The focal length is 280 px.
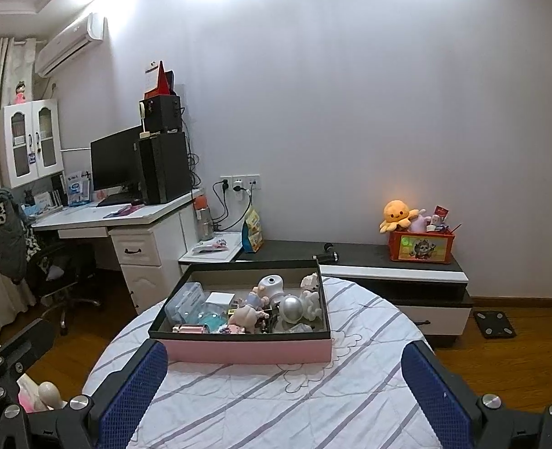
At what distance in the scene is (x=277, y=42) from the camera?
1311 millimetres

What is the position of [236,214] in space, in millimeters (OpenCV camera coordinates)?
(-237, -63, 1673)

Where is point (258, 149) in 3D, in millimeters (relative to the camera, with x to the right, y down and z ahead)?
(-95, -418, 1527)

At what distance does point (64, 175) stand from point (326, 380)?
2655 mm

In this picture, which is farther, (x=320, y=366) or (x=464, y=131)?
(x=464, y=131)

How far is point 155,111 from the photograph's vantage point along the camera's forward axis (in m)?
1.303

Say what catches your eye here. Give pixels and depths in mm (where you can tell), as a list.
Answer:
- clear plastic case (186, 300)
- white block (218, 298): 510 mm
- round table (270, 430): 266 mm

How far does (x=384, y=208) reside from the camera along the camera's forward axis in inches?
53.84

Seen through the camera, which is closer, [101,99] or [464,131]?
[464,131]

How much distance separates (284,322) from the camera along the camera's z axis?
0.455m

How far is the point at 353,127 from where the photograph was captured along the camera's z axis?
1365 mm

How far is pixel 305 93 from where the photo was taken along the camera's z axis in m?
1.370

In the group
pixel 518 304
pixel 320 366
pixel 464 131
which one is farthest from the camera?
pixel 518 304

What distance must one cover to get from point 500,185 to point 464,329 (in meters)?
0.865

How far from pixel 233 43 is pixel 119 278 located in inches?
78.94

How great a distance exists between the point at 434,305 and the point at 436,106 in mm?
1015

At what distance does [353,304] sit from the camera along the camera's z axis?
1.634ft

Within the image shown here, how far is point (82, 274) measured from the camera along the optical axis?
159.3 cm
